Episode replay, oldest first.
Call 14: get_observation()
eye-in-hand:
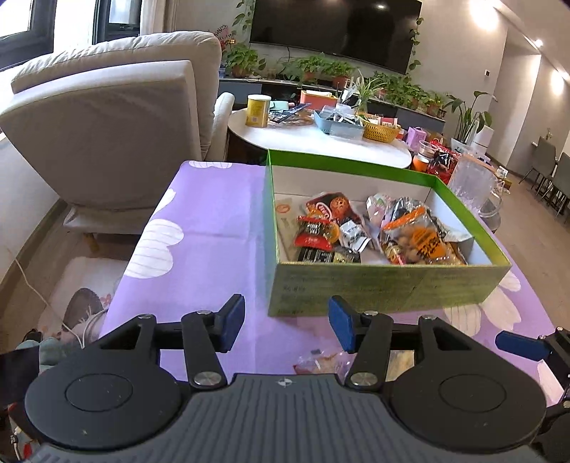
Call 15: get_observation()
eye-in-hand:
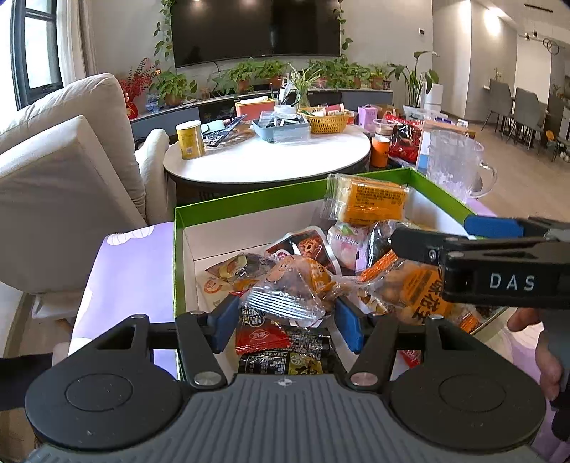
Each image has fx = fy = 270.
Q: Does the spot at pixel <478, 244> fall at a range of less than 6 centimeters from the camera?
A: no
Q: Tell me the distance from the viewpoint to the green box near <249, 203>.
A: ~25.9 centimeters
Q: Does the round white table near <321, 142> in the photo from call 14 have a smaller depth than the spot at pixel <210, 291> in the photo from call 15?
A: no
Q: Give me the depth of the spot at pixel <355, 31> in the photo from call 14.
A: ~187.0 centimeters
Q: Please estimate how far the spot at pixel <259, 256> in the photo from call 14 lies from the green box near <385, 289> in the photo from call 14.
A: ~13.3 centimeters
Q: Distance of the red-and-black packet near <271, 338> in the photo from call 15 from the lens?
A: ~17.5 centimeters
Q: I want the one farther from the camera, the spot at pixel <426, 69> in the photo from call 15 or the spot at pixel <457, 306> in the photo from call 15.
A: the spot at pixel <426, 69> in the photo from call 15
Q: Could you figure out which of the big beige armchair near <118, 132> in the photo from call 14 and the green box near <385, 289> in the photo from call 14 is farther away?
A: the big beige armchair
